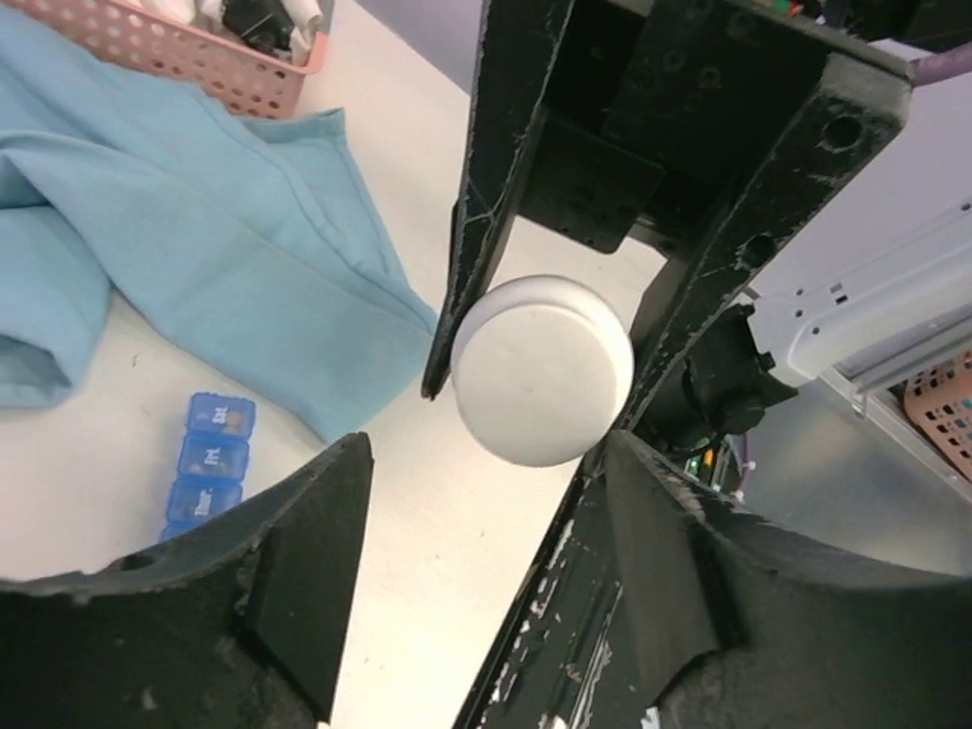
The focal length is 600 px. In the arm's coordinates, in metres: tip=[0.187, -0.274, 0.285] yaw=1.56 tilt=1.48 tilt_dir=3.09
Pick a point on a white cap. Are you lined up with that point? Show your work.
White cap: at (541, 350)
Spot straight below the gripper: (485, 439)
Offset right in the picture ~ 0.004 m
Offset up in the picture ~ 0.014 m
Picture right, in the arm's axes = (cos(yaw), sin(yaw)) = (cos(1.56), sin(1.56)) = (0.011, 1.000)
Picture up, in the arm's axes = (-sin(yaw), cos(yaw)) = (-1.000, 0.011)
Move = offset right * picture right + offset up * picture up = 0.004 * (0.011, 1.000) + 0.014 * (-1.000, 0.011) = (-0.014, 0.004) m
New position = tip + move = (0.187, -0.274) + (-0.014, 0.004) = (0.173, -0.270) m
Distance to move = sqrt((-0.014)**2 + 0.004**2) = 0.015 m
Lined up (within 0.02 m)? 0.015 < 0.02, so yes
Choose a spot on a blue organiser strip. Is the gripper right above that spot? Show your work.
Blue organiser strip: at (214, 454)
Spot straight below the gripper: (485, 439)
Offset right in the picture ~ -0.069 m
Offset up in the picture ~ 0.088 m (measured in the arm's xy plane; from this camera angle, the point appears below the landing spot)
Picture right, in the arm's axes = (cos(yaw), sin(yaw)) = (cos(1.56), sin(1.56)) = (0.011, 1.000)
Picture up, in the arm's axes = (-sin(yaw), cos(yaw)) = (-1.000, 0.011)
Move = offset right * picture right + offset up * picture up = -0.069 * (0.011, 1.000) + 0.088 * (-1.000, 0.011) = (-0.089, -0.068) m
New position = tip + move = (0.187, -0.274) + (-0.089, -0.068) = (0.098, -0.342) m
Distance to move = sqrt((-0.089)**2 + (-0.068)**2) = 0.112 m
Lined up (within 0.02 m)? 0.112 >= 0.02, so no
